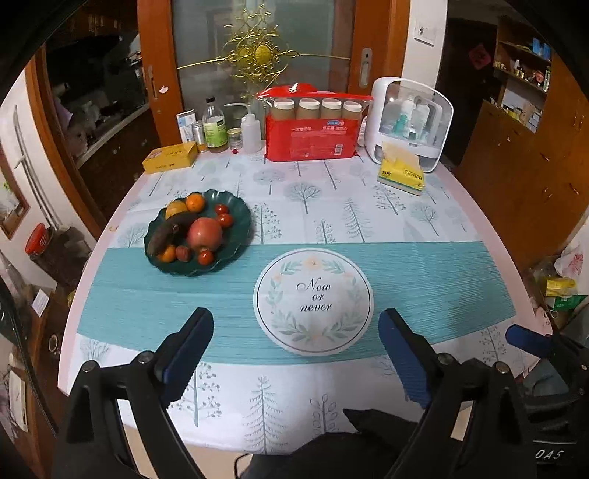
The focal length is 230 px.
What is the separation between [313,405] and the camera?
10.36 inches

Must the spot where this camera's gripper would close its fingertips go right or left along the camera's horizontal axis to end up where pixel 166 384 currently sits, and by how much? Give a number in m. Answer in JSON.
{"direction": "left", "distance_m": 0.045}

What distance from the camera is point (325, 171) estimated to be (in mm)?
619

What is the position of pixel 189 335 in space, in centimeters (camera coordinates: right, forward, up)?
(-4.4, 8.4, -3.6)

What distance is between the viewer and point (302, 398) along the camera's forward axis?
26.9 centimetres

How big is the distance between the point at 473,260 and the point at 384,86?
0.52 meters

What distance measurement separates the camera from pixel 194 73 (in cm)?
55.0

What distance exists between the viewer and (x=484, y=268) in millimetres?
410

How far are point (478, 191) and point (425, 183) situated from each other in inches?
70.37

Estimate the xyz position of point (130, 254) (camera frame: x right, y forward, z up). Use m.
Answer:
(-0.371, 0.417, -0.011)

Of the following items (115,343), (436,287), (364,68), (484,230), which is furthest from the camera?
(364,68)

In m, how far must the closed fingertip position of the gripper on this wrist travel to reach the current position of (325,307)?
0.25

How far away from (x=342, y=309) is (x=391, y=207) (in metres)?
0.31

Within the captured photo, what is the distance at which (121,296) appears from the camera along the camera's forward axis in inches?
13.89

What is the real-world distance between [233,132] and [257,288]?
559mm

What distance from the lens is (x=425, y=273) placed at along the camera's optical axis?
40.6 cm

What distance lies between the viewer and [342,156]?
66.8cm

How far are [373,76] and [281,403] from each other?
93.1 cm

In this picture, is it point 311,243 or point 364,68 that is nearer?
point 311,243

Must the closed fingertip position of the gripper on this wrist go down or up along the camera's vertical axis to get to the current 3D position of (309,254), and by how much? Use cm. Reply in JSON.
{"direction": "up", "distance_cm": 2.6}

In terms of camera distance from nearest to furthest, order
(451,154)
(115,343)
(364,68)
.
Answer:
(115,343)
(364,68)
(451,154)

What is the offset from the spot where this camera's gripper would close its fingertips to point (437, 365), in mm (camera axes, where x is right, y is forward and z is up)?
(55, -65, -9)

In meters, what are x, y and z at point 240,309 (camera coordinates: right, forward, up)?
(-0.086, 0.356, -0.098)

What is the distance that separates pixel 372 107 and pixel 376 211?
348 mm

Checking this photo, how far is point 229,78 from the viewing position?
0.59m

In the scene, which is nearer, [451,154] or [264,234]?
[264,234]

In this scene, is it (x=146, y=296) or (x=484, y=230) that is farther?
(x=484, y=230)
